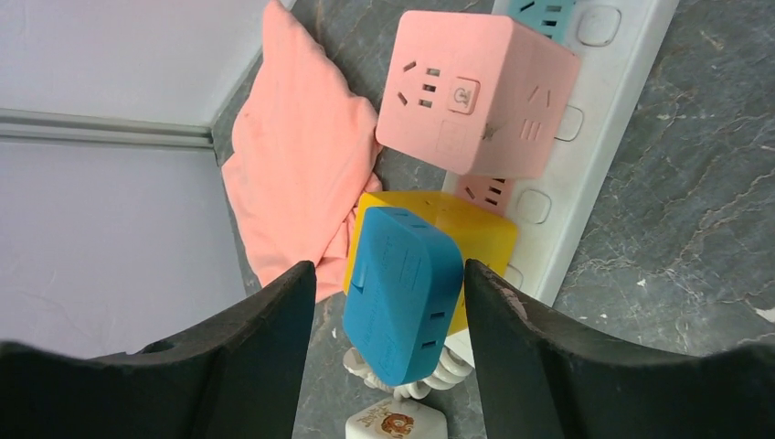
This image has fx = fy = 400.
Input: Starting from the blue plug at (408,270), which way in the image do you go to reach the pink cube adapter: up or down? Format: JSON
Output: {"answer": "up"}
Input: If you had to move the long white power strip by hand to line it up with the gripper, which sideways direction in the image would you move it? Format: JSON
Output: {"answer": "left"}
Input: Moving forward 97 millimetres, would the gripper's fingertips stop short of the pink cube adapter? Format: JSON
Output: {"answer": false}
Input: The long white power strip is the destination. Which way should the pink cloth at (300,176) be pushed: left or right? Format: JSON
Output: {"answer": "right"}
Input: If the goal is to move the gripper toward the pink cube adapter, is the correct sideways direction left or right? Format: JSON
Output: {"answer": "right"}
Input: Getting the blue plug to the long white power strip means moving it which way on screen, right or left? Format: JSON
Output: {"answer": "right"}
